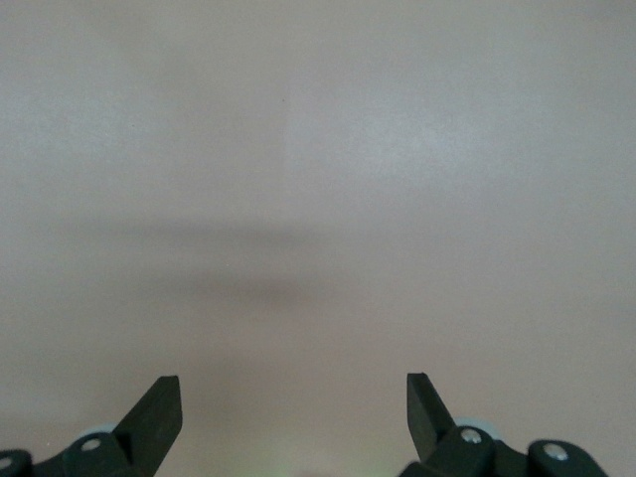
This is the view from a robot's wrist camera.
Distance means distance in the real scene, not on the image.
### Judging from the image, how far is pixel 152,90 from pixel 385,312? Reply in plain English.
It's about 51.4 centimeters.

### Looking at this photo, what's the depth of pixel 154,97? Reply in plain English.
It's 60.5 centimeters away.

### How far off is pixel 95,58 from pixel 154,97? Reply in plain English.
About 11.1 centimeters.

